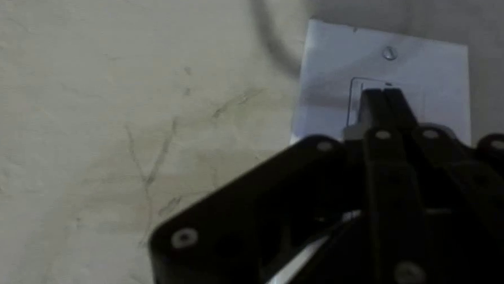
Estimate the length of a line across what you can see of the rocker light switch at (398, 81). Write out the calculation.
True size ≈ 8.2 cm
Edge pixels: (299, 81), (469, 81)
Apparent size = 469 - 299 = 170 px
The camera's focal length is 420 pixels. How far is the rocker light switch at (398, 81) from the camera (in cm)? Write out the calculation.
Depth = focal length × true size / apparent size = 420 × 8.2 / 170 = 20.3 cm
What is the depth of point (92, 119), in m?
0.173
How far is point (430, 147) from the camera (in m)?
0.122
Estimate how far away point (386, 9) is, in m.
0.209
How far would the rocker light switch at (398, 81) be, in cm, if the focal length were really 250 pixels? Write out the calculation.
Depth = focal length × true size / apparent size = 250 × 8.2 / 170 = 12.1 cm
